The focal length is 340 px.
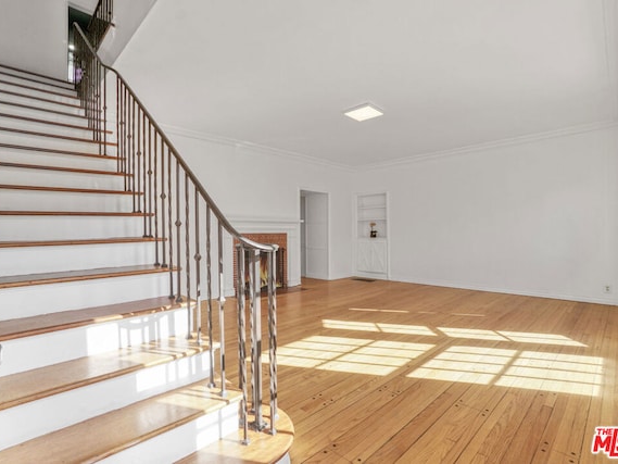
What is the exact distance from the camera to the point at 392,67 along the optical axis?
135 inches

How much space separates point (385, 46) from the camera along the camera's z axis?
10.0 feet

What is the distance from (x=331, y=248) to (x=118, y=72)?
545cm

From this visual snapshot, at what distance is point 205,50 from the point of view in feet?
10.2

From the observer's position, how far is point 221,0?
250cm

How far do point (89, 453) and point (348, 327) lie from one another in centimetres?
314

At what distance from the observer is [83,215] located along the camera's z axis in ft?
7.89

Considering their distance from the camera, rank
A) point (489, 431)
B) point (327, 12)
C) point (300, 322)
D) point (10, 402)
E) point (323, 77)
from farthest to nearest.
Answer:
1. point (300, 322)
2. point (323, 77)
3. point (327, 12)
4. point (489, 431)
5. point (10, 402)

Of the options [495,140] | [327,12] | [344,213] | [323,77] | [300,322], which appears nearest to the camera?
[327,12]

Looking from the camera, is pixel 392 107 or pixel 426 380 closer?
pixel 426 380

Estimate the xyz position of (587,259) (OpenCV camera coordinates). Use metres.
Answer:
(4.30, 0.42, 5.49)

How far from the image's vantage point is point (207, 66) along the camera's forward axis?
3398 mm

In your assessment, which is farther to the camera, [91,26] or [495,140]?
[495,140]

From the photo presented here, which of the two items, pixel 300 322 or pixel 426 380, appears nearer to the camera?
pixel 426 380

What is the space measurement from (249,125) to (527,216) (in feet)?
16.1

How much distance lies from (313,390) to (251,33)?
2.88 meters

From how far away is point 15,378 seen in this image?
143 cm

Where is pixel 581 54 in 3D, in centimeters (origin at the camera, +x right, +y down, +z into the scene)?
(253, -165, 329)

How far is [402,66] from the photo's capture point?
342 cm

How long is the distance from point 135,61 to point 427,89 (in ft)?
10.2

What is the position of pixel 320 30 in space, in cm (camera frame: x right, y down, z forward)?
(10, -165, 283)

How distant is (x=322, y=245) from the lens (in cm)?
797

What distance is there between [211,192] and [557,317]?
5298mm
